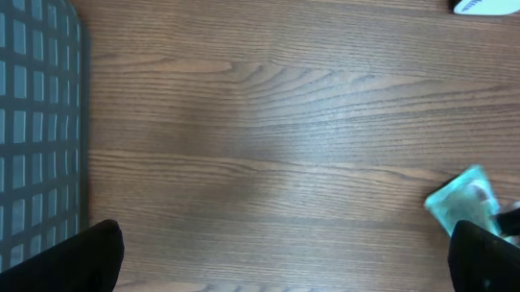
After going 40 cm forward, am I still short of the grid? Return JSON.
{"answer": false}
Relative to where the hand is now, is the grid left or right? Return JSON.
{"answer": "left"}
